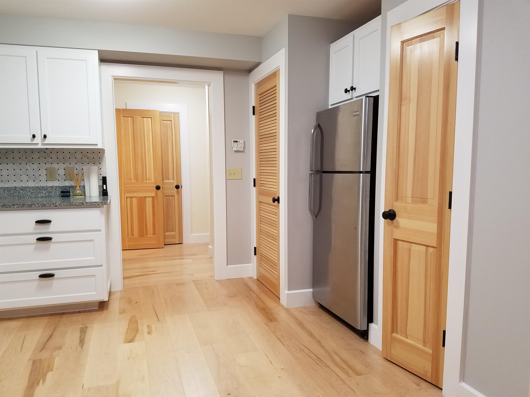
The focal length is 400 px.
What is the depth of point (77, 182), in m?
3.580
